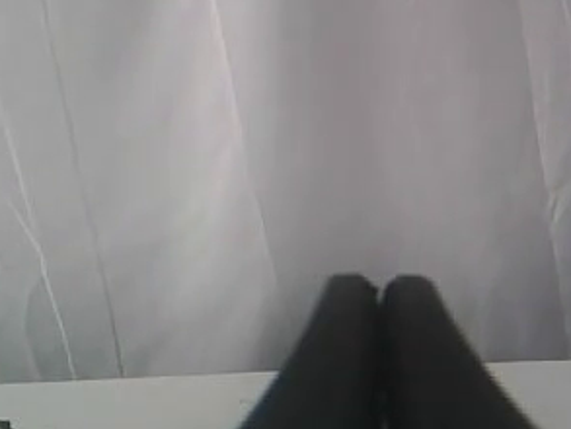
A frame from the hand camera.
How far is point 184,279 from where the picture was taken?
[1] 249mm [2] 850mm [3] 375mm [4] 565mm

2

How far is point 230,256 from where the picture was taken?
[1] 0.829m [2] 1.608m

1

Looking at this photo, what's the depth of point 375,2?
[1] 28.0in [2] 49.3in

1

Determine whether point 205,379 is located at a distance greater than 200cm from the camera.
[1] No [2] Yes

1

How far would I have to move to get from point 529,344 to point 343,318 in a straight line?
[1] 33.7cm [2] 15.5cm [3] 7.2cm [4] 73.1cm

4

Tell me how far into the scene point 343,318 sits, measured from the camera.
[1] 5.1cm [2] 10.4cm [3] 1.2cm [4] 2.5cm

2

